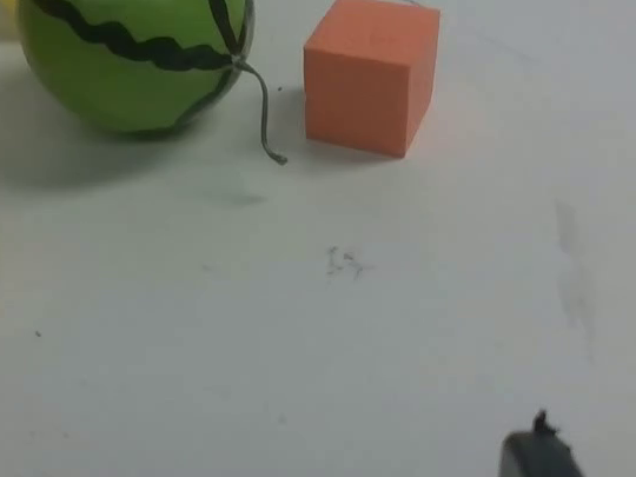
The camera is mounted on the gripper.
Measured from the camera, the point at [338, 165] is 34.1 centimeters away.
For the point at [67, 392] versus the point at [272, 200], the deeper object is the point at [272, 200].
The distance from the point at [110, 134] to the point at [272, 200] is 6.3 centimeters.
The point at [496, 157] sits 34.4 centimeters from the camera.
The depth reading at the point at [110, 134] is 35.0 centimeters.
